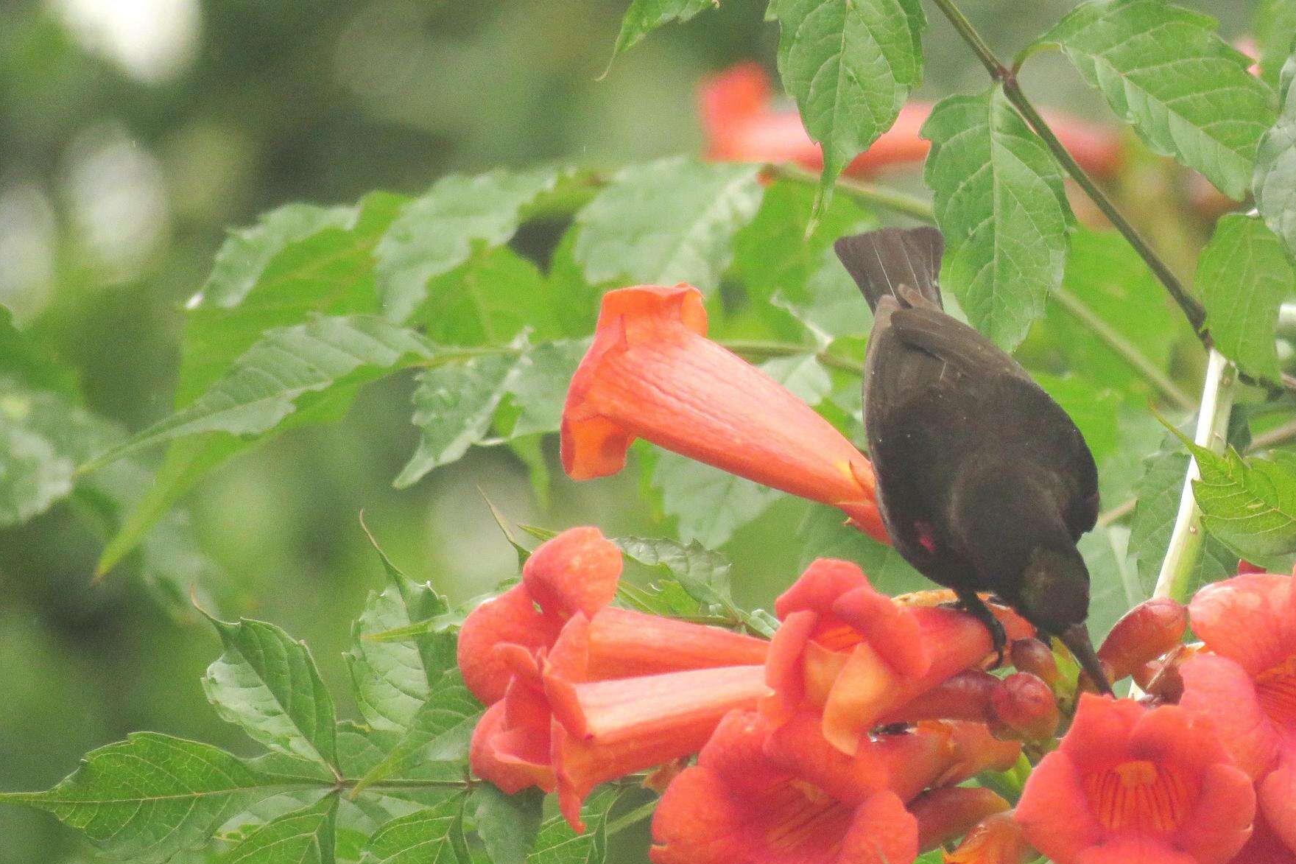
the orange trumpet flower at x=701, y=409 distance to camera	538 millimeters
the pale white stem at x=1188, y=501 to the dark bird at x=970, y=450 dist	51 millimeters
distance camera to the pale white stem at x=1188, y=501	547 millimeters
3D distance between the spot at pixel x=934, y=803 and the orange trumpet flower at x=701, y=409	105 millimeters
